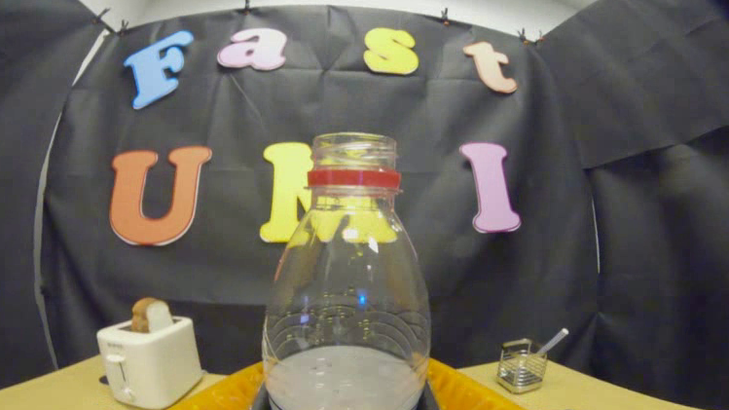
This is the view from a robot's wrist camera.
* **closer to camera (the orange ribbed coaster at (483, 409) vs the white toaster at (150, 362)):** the orange ribbed coaster
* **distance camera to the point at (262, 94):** 86.5 cm
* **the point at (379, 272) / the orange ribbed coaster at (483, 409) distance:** 7.0 cm
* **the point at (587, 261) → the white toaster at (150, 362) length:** 120.5 cm
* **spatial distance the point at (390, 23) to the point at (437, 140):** 61.2 cm
